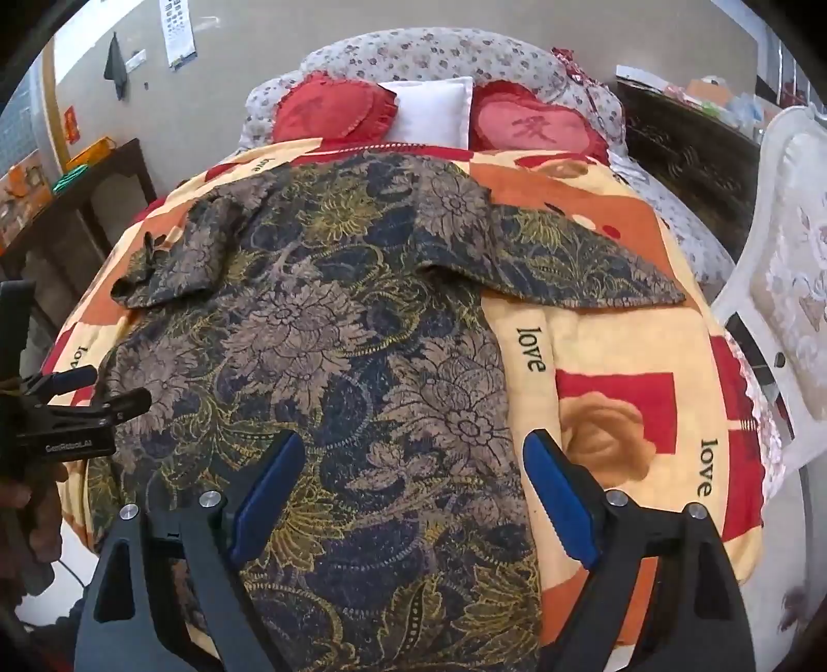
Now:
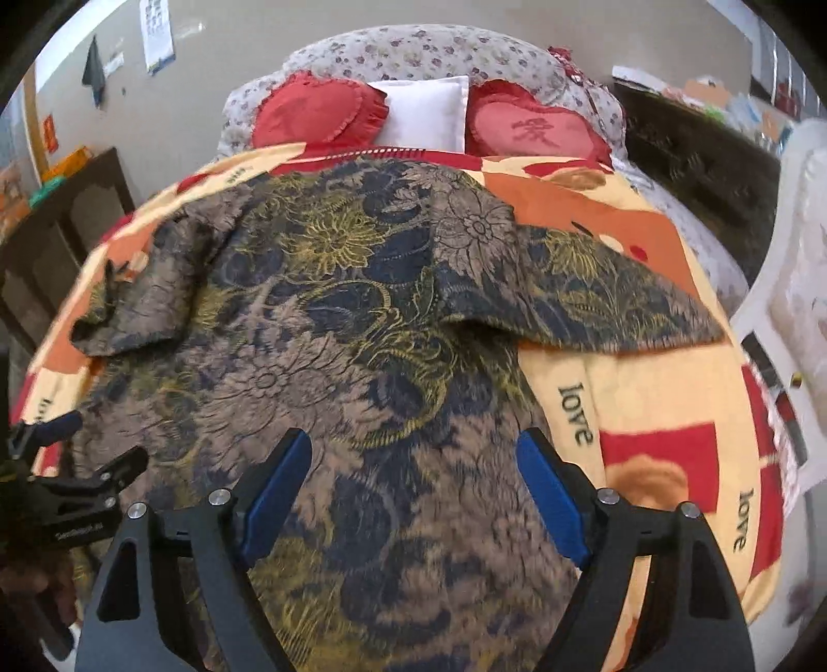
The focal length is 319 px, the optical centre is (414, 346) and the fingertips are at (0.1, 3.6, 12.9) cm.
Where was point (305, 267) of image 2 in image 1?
[318, 236]
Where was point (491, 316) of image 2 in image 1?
[454, 264]
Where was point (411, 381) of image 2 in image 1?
[393, 313]
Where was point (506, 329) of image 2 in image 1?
[468, 275]
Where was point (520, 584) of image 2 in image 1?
[463, 463]
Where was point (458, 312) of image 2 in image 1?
[428, 259]
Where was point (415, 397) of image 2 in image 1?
[395, 323]
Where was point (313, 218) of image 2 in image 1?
[326, 198]
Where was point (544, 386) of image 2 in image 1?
[503, 326]
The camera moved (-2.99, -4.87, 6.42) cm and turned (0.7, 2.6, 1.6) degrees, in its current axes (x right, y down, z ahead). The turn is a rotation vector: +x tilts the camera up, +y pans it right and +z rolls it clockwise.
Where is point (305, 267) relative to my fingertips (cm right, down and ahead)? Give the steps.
Match in image 1: (318, 236)
Lens distortion: too large to triangulate
Depth ≈ 27.2 cm
Right of the camera ≈ -9.9 cm
Down from the camera ≈ -7.1 cm
Offset = (right, down, depth) - fingertips = (-9.9, -7.1, 27.2) - (0.1, 3.6, 12.9) = (-10.0, -10.7, 14.3) cm
Is that point where the fingertips would close? no
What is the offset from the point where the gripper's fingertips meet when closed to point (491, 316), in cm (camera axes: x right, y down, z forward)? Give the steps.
Match in image 1: (454, 264)
Lens distortion: small
Without the rotation = (454, 264) rotated by (-0.7, -2.6, -1.6) degrees = (437, 268)
Parallax in x = 437 - 491 = -54 px
Pixels from centre = 437 - 414 = 23 px
Depth = (focal length × move right - pixels from centre × move ahead) / parallax = (319 × (-2.99) - 23 × 6.42) / (-54) = (-953.81 - 147.66) / (-54) = -1101.47 / (-54) = 20.4 cm
Right of the camera = (x - centre x) × depth / focal length = (491 - 414) × 20.4 / 319 = 4.9 cm
Down from the camera = (y - centre y) × depth / focal length = (316 - 346) × 20.4 / 319 = -1.9 cm
Offset = (right, down, depth) - fingertips = (4.9, -1.9, 20.4) - (0.1, 3.6, 12.9) = (4.8, -5.5, 7.5) cm
Is that point where the fingertips would close? no
